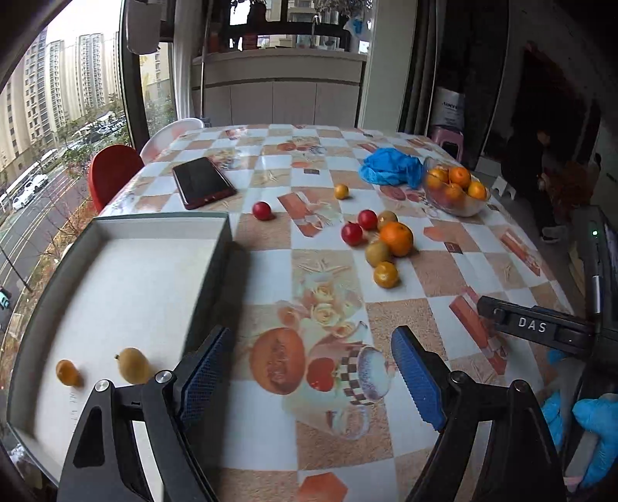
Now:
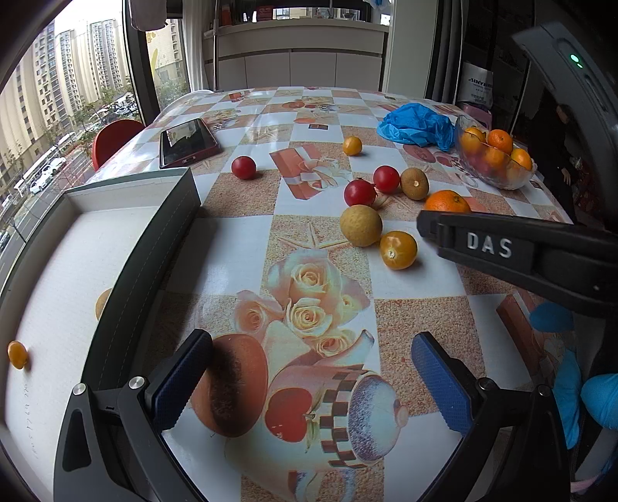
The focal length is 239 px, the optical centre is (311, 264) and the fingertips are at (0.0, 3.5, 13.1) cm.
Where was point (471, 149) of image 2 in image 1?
[434, 187]
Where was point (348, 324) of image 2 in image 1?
[350, 318]
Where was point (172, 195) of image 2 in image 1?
[221, 236]
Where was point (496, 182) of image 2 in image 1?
[454, 212]
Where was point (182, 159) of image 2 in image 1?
[203, 198]
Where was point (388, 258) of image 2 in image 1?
[380, 279]
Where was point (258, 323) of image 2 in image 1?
[294, 320]
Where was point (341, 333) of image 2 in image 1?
[346, 323]
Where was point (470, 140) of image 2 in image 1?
[433, 180]
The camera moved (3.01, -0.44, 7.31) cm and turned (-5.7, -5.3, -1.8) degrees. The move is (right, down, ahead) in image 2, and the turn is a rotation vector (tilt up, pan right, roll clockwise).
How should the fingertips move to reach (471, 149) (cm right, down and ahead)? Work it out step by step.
Same point in image 1: (434, 187)
Lens distortion: too large to triangulate
Depth ≈ 20.8 cm
Right of the camera ≈ 18.7 cm
Down from the camera ≈ -13.4 cm
From the fingertips = (right, down, depth) - fingertips = (18.7, -13.4, 20.8) - (0.0, 3.5, 13.1) = (18.7, -16.9, 7.7) cm
Would the fingertips close on that exact spot? no
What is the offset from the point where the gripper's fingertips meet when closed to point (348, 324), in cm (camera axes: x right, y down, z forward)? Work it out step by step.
Same point in image 1: (350, 318)
Lens distortion: small
Without the rotation = (350, 318) rotated by (5.7, 5.3, 1.8) degrees = (371, 296)
Disparity in y = 296 - 324 = -28 px
Pixels from centre = 296 - 264 = 32 px
Depth = (focal length * move down - pixels from centre * move ahead) / disparity = (239 * (-0.44) - 32 * 7.31) / (-28) = (-105.16 - 233.92) / (-28) = -339.08 / (-28) = 12.1 cm
Right of the camera = (x - centre x) * depth / focal length = (348 - 311) * 12.1 / 239 = 1.9 cm
Down from the camera = (y - centre y) * depth / focal length = (324 - 264) * 12.1 / 239 = 3.0 cm
From the fingertips = (right, down, depth) - fingertips = (1.9, 3.0, 12.1) - (0.0, 3.5, 13.1) = (1.9, -0.5, -1.0) cm
Would the fingertips close on that exact spot? yes
